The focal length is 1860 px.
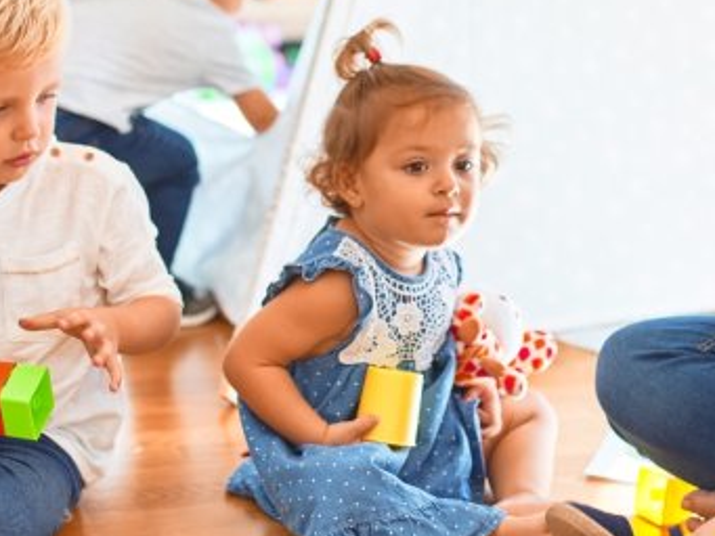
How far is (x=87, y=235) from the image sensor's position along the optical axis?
5.83 feet

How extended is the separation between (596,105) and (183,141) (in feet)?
1.97

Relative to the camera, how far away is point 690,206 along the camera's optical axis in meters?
2.59

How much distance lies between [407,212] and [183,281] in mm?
948

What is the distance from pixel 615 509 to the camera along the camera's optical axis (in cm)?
188

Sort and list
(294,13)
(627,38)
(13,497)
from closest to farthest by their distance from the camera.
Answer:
(13,497), (627,38), (294,13)

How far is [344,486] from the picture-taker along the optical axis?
1.68 metres

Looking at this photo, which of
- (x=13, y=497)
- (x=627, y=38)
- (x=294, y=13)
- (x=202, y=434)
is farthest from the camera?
(x=294, y=13)

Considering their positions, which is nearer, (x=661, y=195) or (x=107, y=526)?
(x=107, y=526)

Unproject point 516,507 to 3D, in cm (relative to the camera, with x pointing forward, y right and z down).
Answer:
(177, 15, 23)

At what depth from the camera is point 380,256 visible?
1788mm

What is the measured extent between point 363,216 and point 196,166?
93cm

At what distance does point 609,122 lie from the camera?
253 cm

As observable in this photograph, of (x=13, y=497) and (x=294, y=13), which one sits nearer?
(x=13, y=497)

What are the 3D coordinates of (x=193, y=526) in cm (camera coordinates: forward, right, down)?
(182, -16, 25)

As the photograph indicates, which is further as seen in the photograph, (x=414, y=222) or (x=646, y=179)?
(x=646, y=179)

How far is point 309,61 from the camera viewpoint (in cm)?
235

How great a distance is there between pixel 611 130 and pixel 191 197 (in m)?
0.62

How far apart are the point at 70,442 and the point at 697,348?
0.61 metres

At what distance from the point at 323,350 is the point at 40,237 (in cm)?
28

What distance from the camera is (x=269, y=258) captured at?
2.33 m

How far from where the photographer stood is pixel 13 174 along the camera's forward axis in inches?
67.9

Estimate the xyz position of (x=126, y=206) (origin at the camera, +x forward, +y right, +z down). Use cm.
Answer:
(179, -22, -6)
